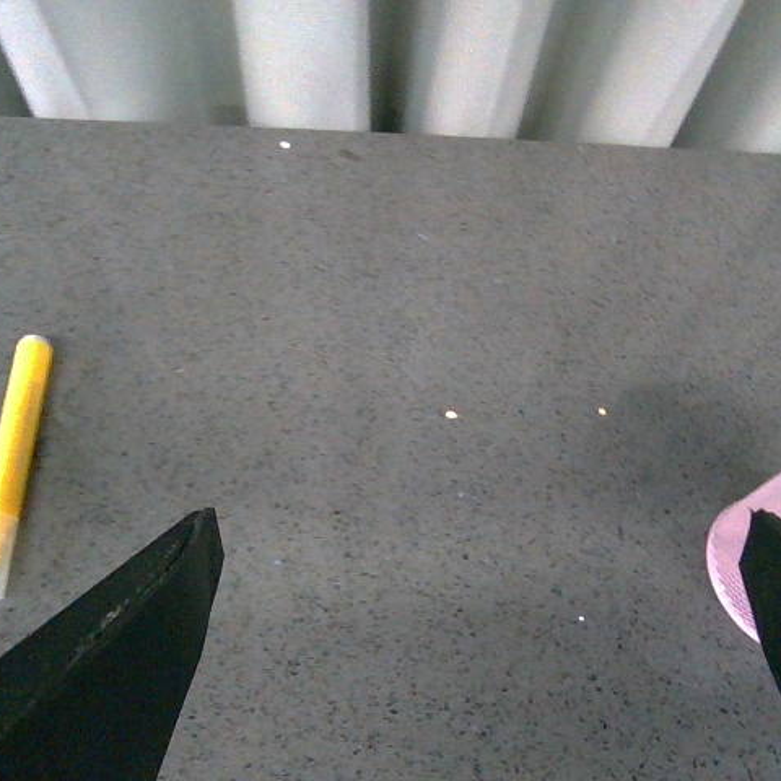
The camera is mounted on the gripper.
Q: Is the yellow marker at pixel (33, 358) inside 20 centimeters of the manipulator's finger tips?
1) Yes 2) No
A: 2
